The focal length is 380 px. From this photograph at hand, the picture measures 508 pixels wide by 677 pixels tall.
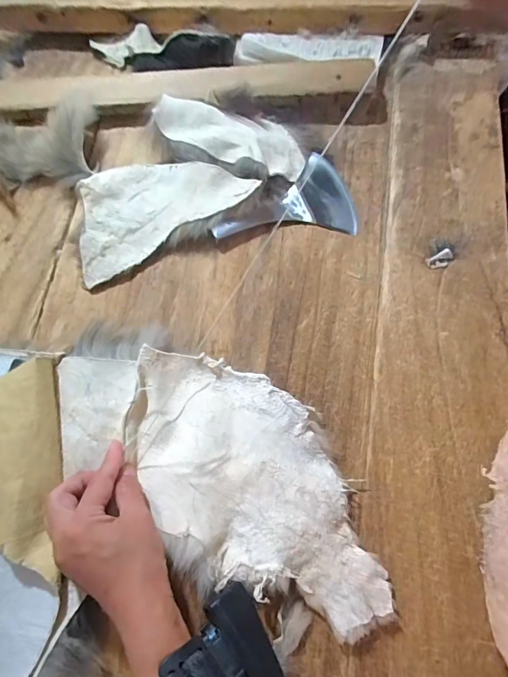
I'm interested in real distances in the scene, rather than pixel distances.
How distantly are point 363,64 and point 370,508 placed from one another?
424 mm

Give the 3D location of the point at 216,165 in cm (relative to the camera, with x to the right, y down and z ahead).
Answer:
(-3.8, -15.7, 39.3)

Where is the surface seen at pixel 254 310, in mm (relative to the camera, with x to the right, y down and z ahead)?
(-1, -21, 356)

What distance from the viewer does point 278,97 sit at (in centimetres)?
42.7

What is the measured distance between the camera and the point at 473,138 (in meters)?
0.431

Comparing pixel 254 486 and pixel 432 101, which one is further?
pixel 432 101

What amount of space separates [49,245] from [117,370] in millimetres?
169

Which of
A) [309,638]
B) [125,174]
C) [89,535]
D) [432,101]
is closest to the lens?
[89,535]

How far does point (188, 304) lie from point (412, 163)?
10.24 inches

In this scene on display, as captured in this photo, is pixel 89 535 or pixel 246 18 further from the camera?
pixel 246 18

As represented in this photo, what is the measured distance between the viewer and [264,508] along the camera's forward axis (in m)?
0.272

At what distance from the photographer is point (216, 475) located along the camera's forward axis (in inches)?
11.06

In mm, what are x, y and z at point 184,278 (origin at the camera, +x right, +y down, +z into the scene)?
(-67, -52, 371)

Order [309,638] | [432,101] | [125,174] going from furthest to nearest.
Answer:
[432,101]
[125,174]
[309,638]

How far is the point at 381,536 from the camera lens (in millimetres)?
278

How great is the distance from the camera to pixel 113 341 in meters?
0.330

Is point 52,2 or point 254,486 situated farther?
point 52,2

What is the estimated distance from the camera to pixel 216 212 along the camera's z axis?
1.225ft

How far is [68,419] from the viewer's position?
0.996 ft

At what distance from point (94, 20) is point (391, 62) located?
1.053 ft

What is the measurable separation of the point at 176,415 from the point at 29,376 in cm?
12.1

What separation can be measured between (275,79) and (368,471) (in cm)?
38.9

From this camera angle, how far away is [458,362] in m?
0.334
